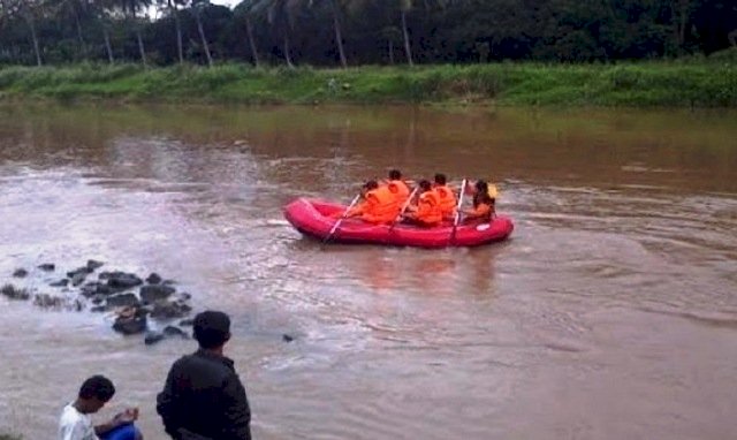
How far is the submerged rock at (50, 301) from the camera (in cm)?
1193.0
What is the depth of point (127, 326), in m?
10.81
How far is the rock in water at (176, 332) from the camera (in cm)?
1067.2
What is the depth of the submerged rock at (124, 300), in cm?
1179.7
